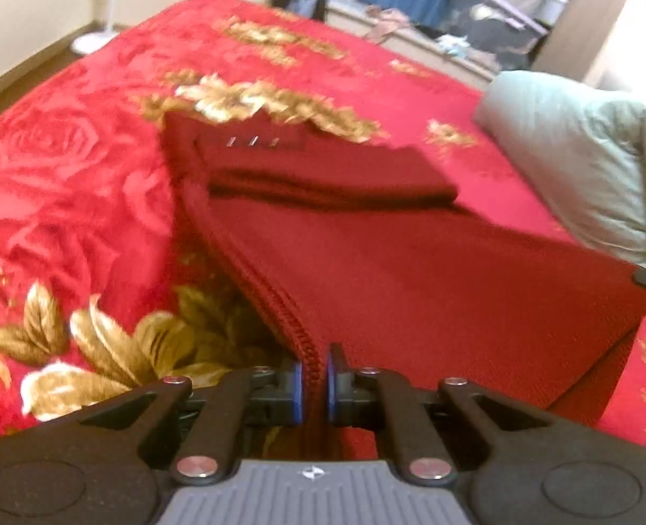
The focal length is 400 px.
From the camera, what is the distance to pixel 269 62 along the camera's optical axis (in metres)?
0.927

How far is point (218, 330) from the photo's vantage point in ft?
1.207

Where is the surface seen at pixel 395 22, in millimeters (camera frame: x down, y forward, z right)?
(-1387, 1966, 427)

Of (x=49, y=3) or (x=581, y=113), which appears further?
(x=49, y=3)

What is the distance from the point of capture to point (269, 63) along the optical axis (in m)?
0.919

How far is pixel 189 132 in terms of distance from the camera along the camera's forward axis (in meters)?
0.509

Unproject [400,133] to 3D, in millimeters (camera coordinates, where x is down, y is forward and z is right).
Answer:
(-303, 891, 185)

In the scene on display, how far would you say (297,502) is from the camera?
0.175 ft

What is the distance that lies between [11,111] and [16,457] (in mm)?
676

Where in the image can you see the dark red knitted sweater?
(412,267)

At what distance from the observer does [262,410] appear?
0.098 m

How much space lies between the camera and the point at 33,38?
1.257 m

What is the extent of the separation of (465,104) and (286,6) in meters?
1.113

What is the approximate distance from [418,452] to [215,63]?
933mm

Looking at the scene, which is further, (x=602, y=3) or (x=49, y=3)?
(x=602, y=3)

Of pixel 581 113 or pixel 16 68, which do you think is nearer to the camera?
pixel 581 113

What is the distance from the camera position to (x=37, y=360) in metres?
0.266

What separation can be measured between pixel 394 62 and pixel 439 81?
235 millimetres

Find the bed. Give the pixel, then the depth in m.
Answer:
(60, 197), 0.383 m
